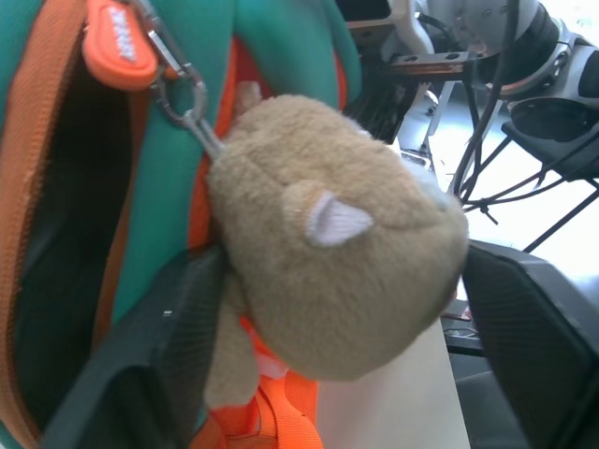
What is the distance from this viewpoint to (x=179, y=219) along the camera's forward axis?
0.278 feet

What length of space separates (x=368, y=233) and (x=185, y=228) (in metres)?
0.042

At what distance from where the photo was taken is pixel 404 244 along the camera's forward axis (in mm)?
80

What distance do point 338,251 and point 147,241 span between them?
43 millimetres

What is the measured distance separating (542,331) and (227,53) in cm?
9.0

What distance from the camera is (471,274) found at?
89mm

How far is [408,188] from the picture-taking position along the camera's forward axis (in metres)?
0.082

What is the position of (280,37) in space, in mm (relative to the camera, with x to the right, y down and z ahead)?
(-5, -51, 99)

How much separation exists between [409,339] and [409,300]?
13mm

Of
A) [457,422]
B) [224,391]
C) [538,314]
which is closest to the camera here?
[538,314]

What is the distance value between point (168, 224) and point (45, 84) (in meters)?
0.036

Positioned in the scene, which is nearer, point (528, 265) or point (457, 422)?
point (528, 265)

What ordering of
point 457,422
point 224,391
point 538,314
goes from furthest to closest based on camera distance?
1. point 457,422
2. point 224,391
3. point 538,314

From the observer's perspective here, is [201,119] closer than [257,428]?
Yes

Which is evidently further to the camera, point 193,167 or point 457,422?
point 457,422

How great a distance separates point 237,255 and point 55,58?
0.178ft

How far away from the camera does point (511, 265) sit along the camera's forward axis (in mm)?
75

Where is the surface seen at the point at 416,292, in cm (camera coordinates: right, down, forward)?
(2.7, 1.5, 8.4)

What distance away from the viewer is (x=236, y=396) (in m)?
0.104

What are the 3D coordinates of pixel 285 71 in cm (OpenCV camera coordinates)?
(-0.4, -4.4, 10.4)

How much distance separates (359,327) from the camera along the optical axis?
8.5 centimetres

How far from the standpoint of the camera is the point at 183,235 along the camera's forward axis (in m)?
0.086

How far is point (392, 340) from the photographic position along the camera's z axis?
8.9 cm
